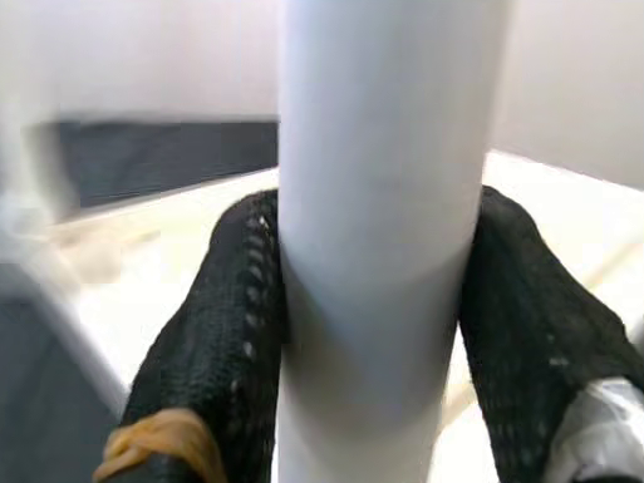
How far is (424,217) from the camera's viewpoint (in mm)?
68

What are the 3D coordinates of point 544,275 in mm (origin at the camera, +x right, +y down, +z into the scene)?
(29, 4, 66)

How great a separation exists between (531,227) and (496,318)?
0.015 m

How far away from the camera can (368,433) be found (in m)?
0.087

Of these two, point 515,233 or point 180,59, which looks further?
point 180,59

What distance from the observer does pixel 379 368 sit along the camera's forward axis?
0.079 metres

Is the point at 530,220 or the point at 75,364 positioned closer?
the point at 530,220

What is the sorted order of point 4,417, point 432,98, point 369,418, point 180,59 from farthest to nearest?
point 180,59 > point 4,417 > point 369,418 > point 432,98

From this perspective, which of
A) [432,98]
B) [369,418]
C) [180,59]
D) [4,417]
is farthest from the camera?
[180,59]

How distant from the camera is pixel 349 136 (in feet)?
0.209

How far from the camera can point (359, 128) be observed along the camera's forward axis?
63mm

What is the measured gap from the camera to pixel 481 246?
76 mm

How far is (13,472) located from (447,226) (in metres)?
0.252

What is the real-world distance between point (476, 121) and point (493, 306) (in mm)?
26

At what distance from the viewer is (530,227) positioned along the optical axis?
2.92 inches

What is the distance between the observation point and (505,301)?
69 mm

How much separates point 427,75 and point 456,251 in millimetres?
26

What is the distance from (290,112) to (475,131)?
0.025 metres

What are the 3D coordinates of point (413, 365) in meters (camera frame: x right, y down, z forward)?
(0.014, 0.019, 0.081)

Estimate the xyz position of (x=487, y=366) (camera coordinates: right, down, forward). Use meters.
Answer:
(0.024, 0.018, 0.074)

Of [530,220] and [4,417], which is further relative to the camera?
[4,417]

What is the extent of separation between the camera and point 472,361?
0.265ft

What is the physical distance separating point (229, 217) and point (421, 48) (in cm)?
3.8
